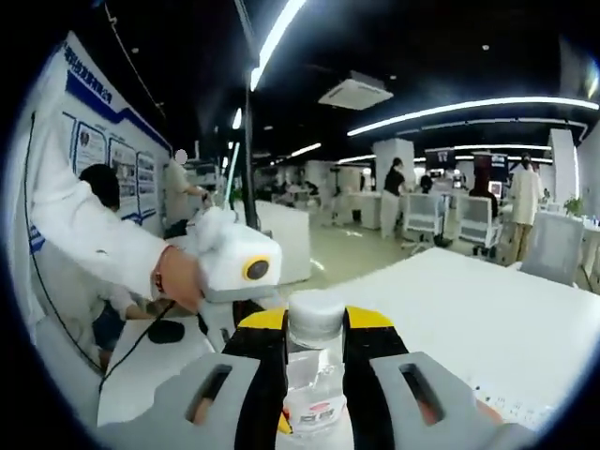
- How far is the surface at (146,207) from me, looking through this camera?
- 279.4 centimeters
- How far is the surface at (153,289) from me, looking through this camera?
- 17.8 centimeters
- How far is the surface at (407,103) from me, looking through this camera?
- 305.1 centimeters
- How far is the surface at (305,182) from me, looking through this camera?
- 524.3 centimeters
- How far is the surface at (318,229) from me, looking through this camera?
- 437.3 centimeters
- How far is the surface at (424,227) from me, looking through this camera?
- 237.4 centimeters
